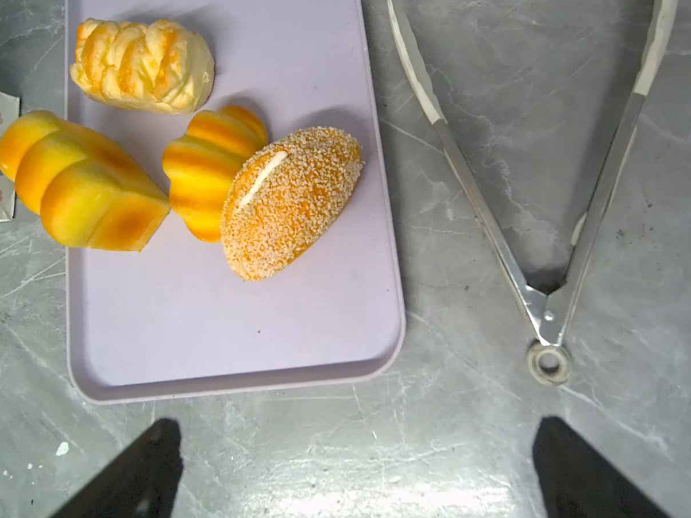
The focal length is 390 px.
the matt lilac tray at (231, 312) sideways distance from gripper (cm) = left: 8.8
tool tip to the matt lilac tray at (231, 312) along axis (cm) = 16.1
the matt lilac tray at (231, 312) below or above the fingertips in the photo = above
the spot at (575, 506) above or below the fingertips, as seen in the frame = below
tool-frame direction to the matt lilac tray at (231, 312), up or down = down
